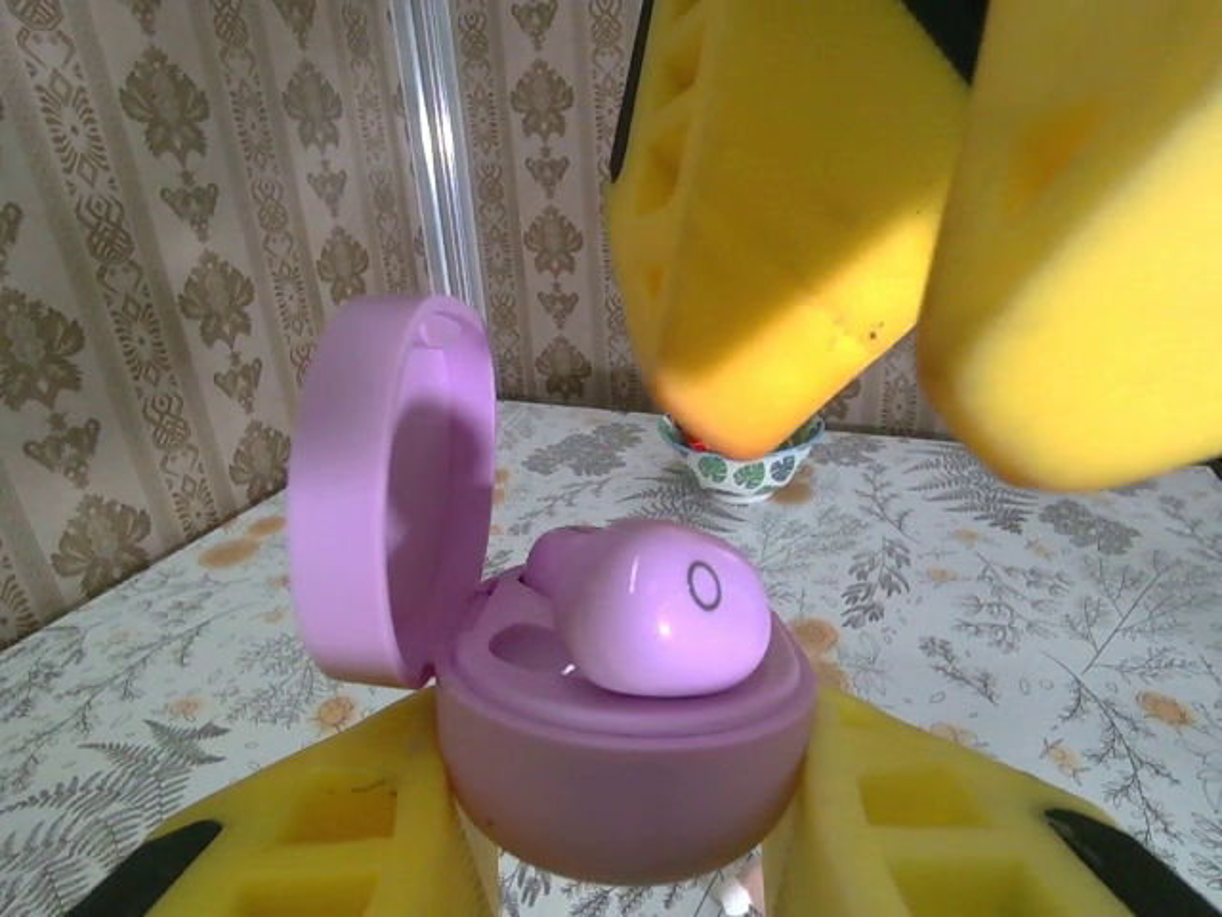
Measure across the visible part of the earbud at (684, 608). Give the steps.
Real size ≈ 1.9 cm
Opposite edges: (554, 608), (768, 608)
Apparent size = 768 − 554 = 214 px
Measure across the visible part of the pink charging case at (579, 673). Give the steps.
Real size ≈ 5.5 cm
Opposite edges: (302, 393), (750, 847)
Apparent size = √((750 − 302)² + (847 − 393)²) = 638 px
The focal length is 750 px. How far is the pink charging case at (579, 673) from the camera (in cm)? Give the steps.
Distance from the camera = focal length × real size ÷ apparent size = 750 × 5.5 ÷ 638 = 6.5 cm
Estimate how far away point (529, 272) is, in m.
0.80
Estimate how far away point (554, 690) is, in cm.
6.3
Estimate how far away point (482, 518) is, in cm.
10.2
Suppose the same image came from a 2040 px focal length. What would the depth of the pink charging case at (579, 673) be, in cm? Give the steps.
Distance from the camera = focal length × real size ÷ apparent size = 2040 × 5.5 ÷ 638 = 17.6 cm
